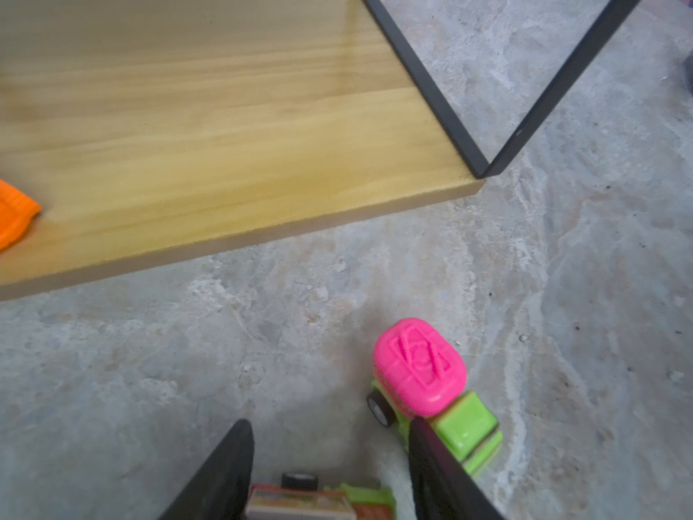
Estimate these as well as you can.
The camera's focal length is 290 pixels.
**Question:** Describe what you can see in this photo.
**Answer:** Two dark gripper fingers reach in from the bottom edge, with a small toy partly visible between them that has green parts and a dark wheel. Just beyond the fingers is a green toy vehicle with a bright pink top, on a mottled grey surface. Behind it is a light wooden board with a black metal frame, and a bit of something orange lies on the board at the left.

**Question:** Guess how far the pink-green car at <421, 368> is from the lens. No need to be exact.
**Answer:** 4 inches

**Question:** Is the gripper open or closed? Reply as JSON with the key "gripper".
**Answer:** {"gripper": "open"}

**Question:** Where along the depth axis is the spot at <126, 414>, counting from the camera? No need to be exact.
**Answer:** 4 inches

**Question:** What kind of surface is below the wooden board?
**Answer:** A grey, concrete-like floor

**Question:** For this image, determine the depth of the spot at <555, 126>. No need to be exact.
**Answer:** 9 inches

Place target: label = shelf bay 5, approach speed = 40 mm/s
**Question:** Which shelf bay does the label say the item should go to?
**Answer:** Shelf bay 5

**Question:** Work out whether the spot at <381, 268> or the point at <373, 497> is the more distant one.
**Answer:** The spot at <381, 268>

